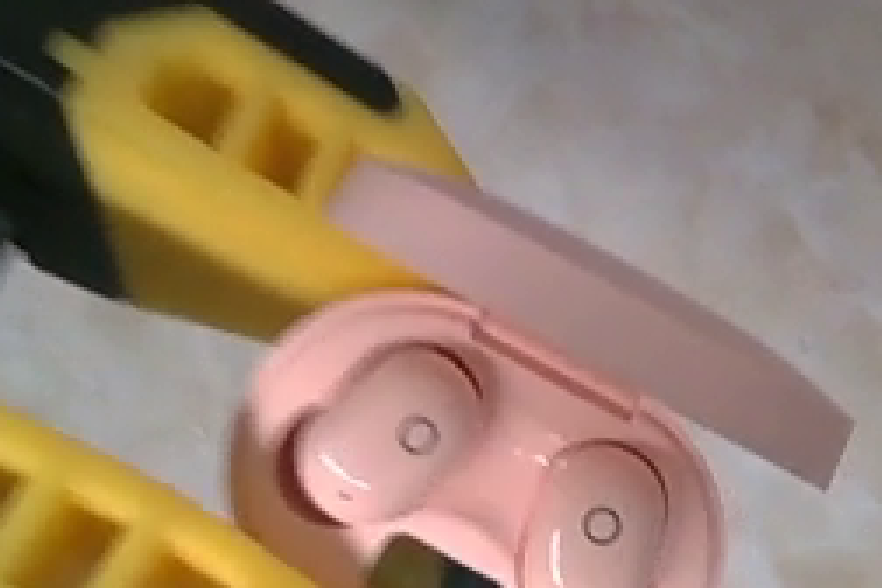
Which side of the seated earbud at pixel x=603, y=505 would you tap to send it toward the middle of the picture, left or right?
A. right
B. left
A.
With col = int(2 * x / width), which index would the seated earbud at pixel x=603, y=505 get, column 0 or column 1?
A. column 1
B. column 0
A.
